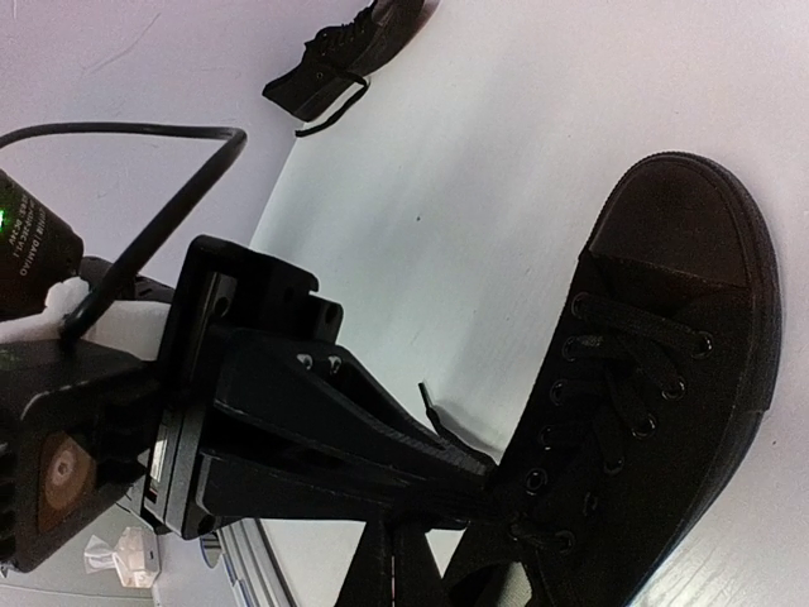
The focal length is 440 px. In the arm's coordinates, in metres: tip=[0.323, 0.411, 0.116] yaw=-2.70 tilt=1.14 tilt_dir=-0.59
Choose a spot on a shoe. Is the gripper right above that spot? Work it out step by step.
Shoe: pixel (652, 392)
Spot straight below the gripper: (404, 522)
Error right in the image ≈ 0.041 m
Error up in the image ≈ 0.033 m
Image right, in the arm's axes = (cos(yaw), sin(yaw)) = (cos(-2.70), sin(-2.70)) = (-0.904, -0.427)
Image up, in the arm's axes = (-sin(yaw), cos(yaw)) = (0.427, -0.904)
Move = error right * image right + error up * image up = 0.041 * (-0.904, -0.427) + 0.033 * (0.427, -0.904) = (-0.023, -0.047) m
Target = tip + move = (0.323, 0.411) + (-0.023, -0.047) = (0.300, 0.364) m
Distance to move = sqrt((-0.023)^2 + (-0.047)^2) = 0.052 m
Lined up (within 0.02 m)? 0.052 >= 0.02, so no
